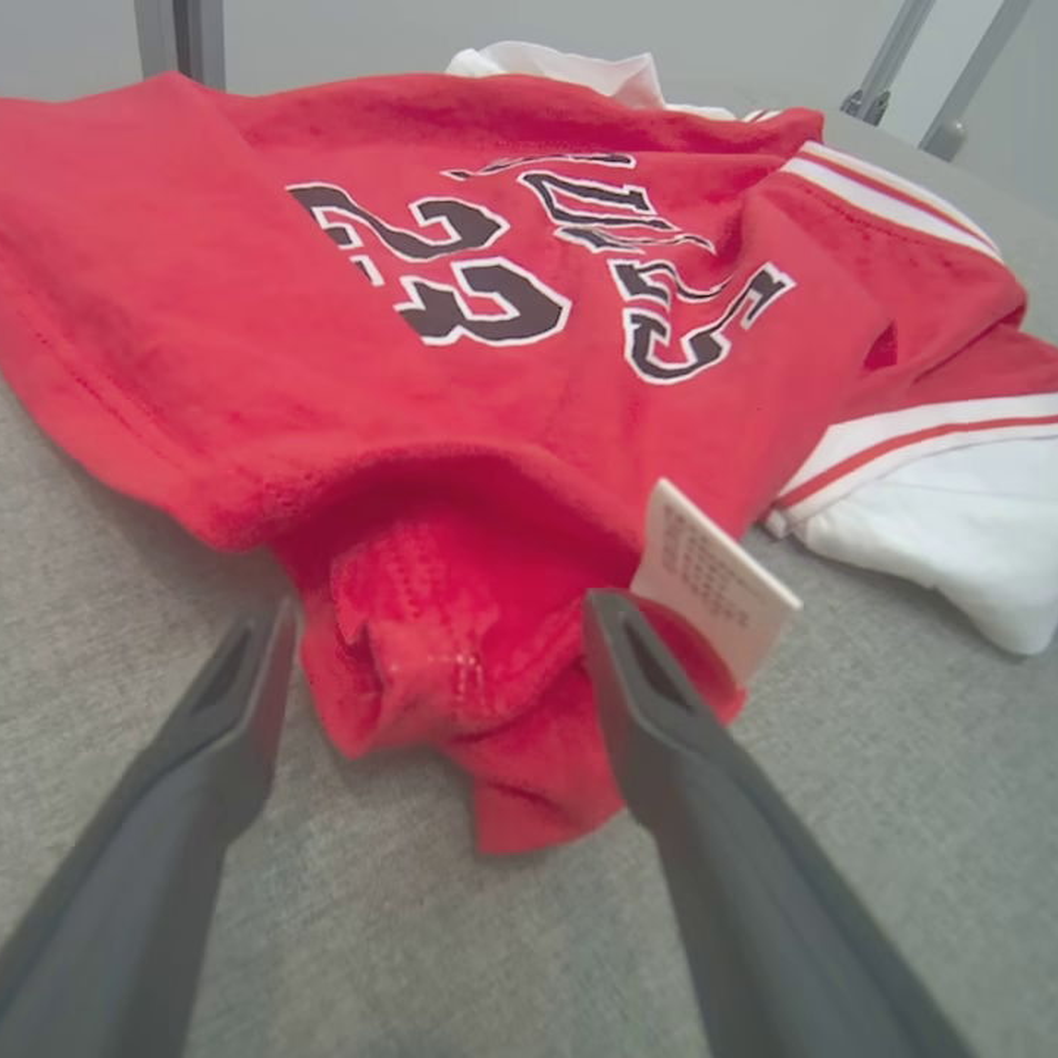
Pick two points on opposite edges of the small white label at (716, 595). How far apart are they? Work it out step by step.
Physical size ≈ 2.4 cm
Edges: (647, 533), (773, 647)
Size in the image = √((773 − 647)² + (647 − 533)²) = 170 px
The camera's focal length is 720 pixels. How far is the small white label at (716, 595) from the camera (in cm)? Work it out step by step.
Distance from the camera = focal length × physical size ÷ size in the image = 720 × 2.4 ÷ 170 = 10.2 cm
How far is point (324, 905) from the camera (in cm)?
11.2
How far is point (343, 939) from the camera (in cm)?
11.0
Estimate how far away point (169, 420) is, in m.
0.14
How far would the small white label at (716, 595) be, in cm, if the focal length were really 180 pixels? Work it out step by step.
Distance from the camera = focal length × physical size ÷ size in the image = 180 × 2.4 ÷ 170 = 2.5 cm
